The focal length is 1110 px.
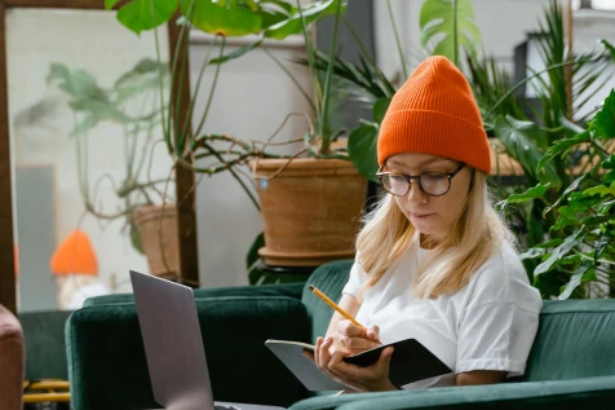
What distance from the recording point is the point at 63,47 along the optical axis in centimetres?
325

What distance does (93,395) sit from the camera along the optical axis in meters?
2.12

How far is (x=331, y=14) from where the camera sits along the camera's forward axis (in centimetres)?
308

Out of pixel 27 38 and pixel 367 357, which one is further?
pixel 27 38

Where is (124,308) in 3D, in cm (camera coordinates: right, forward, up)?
(-36, 217, -20)

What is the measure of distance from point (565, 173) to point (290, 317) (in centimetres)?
75

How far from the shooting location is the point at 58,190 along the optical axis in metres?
3.20

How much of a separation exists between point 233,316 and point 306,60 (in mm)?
1415

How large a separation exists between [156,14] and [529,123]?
41.4 inches

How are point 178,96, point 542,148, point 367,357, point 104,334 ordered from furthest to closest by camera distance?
point 178,96 > point 542,148 > point 104,334 > point 367,357

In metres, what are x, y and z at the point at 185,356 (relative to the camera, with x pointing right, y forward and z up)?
(-0.19, 1.70, -0.23)

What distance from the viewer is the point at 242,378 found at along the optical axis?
220 centimetres

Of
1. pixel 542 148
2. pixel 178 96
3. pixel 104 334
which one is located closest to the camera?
pixel 104 334

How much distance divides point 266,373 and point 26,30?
1.49m

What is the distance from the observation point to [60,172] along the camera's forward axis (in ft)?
10.5

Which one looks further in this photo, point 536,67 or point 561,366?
point 536,67

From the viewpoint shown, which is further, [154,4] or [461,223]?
[154,4]

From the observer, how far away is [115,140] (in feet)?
10.7

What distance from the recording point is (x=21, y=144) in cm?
319

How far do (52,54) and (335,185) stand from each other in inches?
38.2

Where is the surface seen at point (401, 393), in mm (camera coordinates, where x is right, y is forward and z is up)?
(106, 1254, -214)

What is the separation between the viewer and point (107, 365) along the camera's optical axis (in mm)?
2136

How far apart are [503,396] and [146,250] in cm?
212
